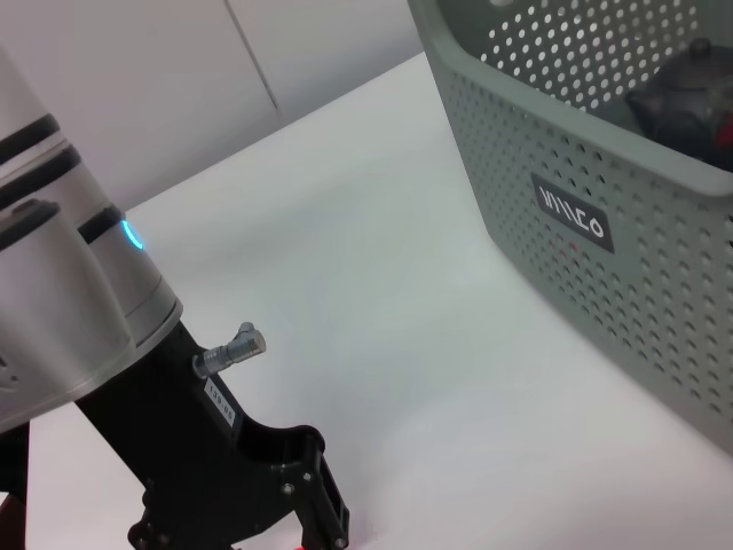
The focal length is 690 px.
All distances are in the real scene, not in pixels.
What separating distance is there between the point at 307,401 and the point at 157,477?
0.158 metres

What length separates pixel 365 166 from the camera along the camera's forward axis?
61.3cm

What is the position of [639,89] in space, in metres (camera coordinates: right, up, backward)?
(0.182, 0.129, -0.479)

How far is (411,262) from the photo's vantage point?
0.488m

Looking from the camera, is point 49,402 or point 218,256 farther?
point 218,256

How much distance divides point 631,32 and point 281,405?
33.9cm

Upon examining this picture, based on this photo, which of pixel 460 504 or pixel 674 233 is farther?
pixel 460 504

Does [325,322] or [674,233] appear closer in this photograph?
[674,233]

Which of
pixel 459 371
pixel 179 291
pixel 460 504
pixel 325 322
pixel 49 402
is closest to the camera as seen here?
pixel 49 402

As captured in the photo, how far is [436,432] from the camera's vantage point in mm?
372

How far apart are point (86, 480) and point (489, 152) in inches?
12.70

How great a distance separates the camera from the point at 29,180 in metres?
0.227

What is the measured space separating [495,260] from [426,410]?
122 mm

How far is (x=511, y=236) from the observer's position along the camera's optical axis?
15.93 inches

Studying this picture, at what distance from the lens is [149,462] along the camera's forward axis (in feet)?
0.884

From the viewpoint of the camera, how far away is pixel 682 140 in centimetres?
44.9

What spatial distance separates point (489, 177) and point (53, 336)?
24.5 centimetres

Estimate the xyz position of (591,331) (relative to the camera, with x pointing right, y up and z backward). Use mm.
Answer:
(113, -28, -359)

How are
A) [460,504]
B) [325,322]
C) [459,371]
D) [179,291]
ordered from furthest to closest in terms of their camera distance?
1. [179,291]
2. [325,322]
3. [459,371]
4. [460,504]

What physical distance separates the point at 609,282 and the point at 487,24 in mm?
206

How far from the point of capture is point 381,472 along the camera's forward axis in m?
0.366

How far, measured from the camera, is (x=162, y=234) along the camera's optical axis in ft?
2.168

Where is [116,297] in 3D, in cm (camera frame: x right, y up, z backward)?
(-8.8, -0.7, -24.0)
